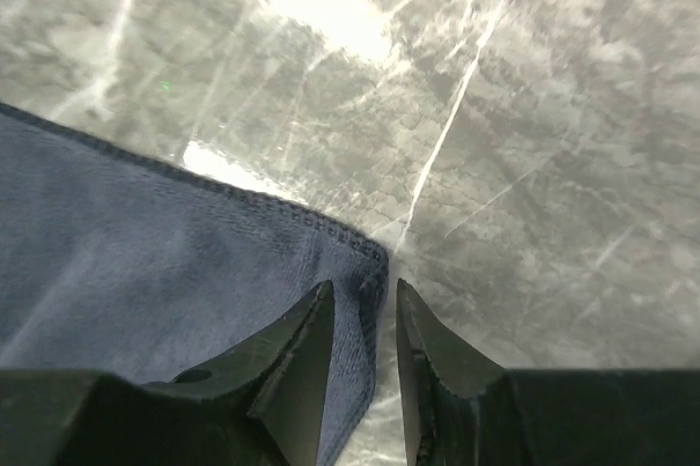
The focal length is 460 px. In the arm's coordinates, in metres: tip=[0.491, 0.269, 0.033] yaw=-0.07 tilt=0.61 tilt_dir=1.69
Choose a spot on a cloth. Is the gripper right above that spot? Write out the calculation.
Cloth: pixel (142, 266)
Where the gripper would land: (367, 282)
Gap right in the picture ≈ -0.084 m
Gap up in the picture ≈ 0.002 m
Picture right, in the arm's axes = (cos(yaw), sin(yaw)) = (cos(-0.07), sin(-0.07)) = (0.998, -0.070)
Picture up, in the arm's axes = (-sin(yaw), cos(yaw)) = (0.070, 0.998)
Move = gap right × picture right + gap up × picture up = -0.084 × (0.998, -0.070) + 0.002 × (0.070, 0.998) = (-0.084, 0.008) m
Goal = tip + move = (0.491, 0.269) + (-0.084, 0.008) = (0.407, 0.277) m
Length of the move = √((-0.084)² + 0.008²) = 0.084 m
Lined up (within 0.02 m)? 0.084 ≥ 0.02, so no
